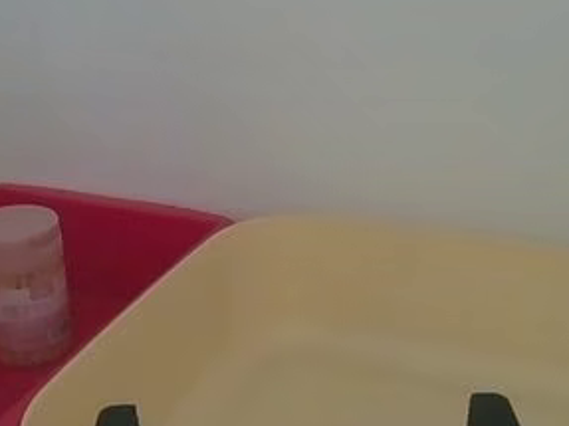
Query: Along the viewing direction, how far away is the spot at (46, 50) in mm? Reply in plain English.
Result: Looks like 475 mm.
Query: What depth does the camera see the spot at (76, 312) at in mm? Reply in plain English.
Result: About 481 mm from the camera.
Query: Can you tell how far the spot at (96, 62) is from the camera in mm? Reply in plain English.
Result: The depth is 469 mm.
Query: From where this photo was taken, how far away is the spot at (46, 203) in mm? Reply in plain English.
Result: Depth: 490 mm.
